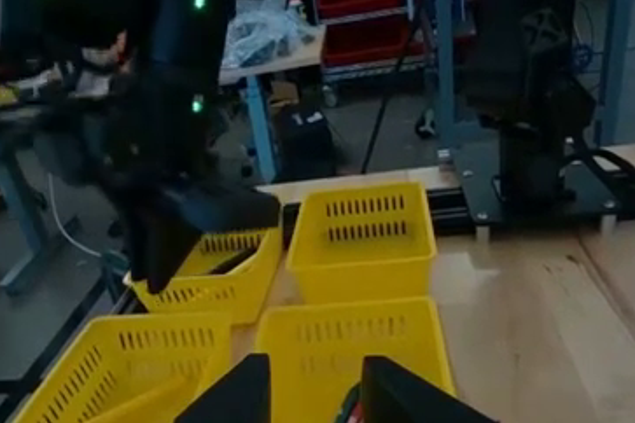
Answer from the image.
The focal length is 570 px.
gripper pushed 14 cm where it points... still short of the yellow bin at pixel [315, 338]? yes
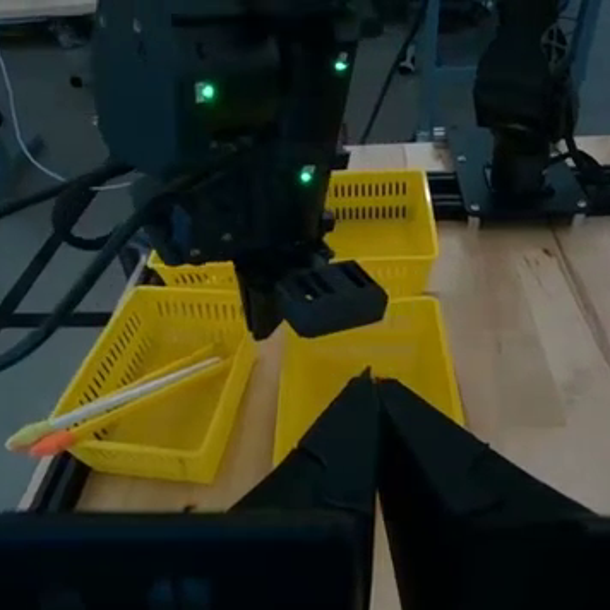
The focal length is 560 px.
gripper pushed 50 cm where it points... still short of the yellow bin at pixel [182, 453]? no
